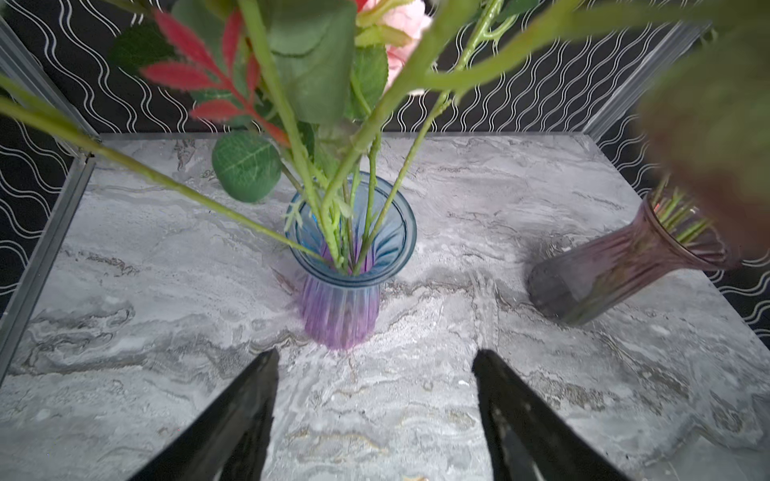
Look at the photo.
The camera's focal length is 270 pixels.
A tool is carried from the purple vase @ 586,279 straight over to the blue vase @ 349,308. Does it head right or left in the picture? left
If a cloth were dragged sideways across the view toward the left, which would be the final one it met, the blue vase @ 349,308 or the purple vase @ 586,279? the blue vase
